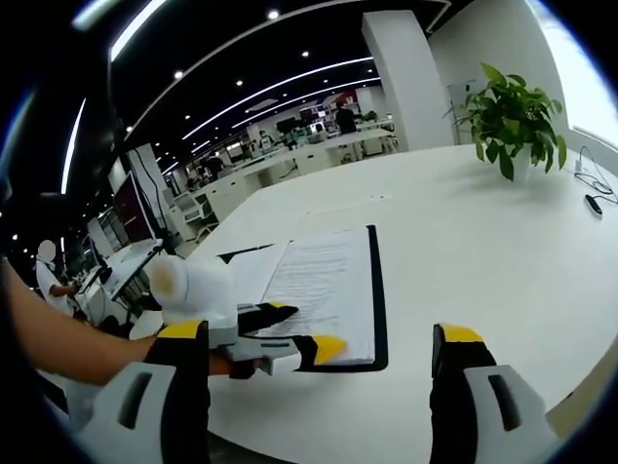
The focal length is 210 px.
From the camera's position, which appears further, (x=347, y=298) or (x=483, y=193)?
(x=483, y=193)

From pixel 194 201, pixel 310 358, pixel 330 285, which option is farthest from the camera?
pixel 194 201

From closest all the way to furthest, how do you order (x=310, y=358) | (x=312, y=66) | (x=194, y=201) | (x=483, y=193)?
(x=310, y=358) < (x=483, y=193) < (x=194, y=201) < (x=312, y=66)

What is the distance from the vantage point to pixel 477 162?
0.583 m

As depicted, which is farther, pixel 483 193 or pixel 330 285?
pixel 483 193

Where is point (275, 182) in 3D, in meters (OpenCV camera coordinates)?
(-0.595, -0.870, 3.542)

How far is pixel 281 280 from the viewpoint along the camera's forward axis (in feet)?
1.221

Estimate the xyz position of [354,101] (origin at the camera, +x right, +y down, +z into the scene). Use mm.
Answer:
(1373, -4097, 5430)

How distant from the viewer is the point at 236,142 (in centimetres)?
551.5

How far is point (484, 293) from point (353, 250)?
24.7cm

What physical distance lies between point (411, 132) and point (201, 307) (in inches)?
112.30

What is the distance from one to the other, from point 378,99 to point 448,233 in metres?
6.787

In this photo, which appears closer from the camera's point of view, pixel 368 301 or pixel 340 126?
pixel 368 301

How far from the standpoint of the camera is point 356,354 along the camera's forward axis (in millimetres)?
198

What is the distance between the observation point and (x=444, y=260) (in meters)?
0.277

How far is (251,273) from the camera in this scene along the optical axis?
1.420 feet

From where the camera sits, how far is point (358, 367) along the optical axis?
0.628 ft

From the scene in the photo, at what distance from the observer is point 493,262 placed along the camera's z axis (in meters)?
0.223

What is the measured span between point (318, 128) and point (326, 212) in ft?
14.333

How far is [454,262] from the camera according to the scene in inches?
10.42

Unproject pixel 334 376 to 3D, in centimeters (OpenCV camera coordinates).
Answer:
(2.8, 16.4, 19.0)

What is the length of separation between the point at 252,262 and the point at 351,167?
0.742 metres

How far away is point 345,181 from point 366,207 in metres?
0.296
